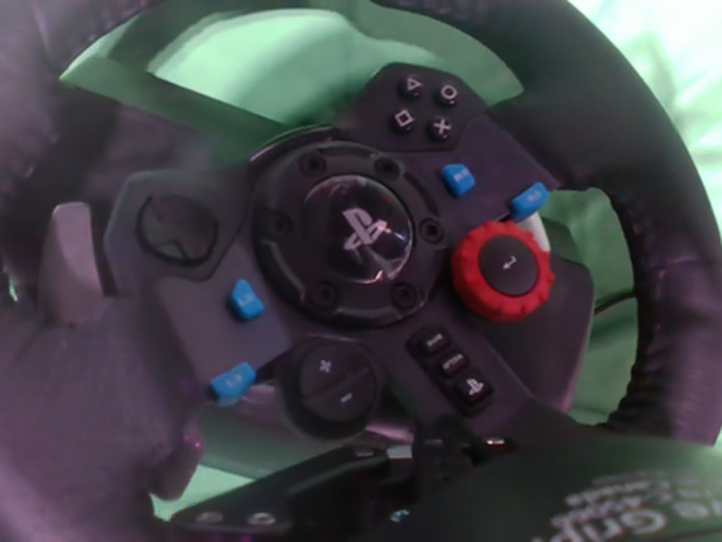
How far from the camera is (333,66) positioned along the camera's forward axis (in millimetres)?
370

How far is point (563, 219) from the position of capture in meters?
0.412

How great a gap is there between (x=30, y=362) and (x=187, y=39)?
0.799 ft

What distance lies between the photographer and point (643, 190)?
264 mm

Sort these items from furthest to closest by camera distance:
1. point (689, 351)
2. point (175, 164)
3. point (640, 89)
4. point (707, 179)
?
point (707, 179), point (175, 164), point (640, 89), point (689, 351)

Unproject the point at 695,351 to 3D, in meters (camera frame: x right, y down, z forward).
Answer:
(0.116, 0.028, 0.243)

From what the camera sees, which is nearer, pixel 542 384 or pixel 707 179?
pixel 542 384

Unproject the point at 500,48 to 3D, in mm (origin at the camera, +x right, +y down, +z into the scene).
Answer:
(57, -91, 283)

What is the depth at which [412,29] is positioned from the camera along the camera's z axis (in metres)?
0.362

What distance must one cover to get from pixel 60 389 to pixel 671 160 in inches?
8.89

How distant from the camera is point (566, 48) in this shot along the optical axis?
0.272 meters

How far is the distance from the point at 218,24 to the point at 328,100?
2.75 inches

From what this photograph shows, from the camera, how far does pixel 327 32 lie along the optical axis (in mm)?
362

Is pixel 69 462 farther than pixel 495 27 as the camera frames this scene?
No

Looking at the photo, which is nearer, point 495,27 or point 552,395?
point 495,27

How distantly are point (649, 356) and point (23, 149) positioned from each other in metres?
0.222

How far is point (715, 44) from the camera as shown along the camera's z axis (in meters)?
0.377

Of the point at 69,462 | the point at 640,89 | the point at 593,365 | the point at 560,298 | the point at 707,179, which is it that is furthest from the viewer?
the point at 593,365

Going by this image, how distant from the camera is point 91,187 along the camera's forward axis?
28.0cm

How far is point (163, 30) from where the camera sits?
356mm

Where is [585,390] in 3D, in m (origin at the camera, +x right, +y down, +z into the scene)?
(0.147, 0.079, 0.456)

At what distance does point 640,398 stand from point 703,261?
0.056 meters

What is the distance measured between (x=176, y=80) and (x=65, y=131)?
9.6cm
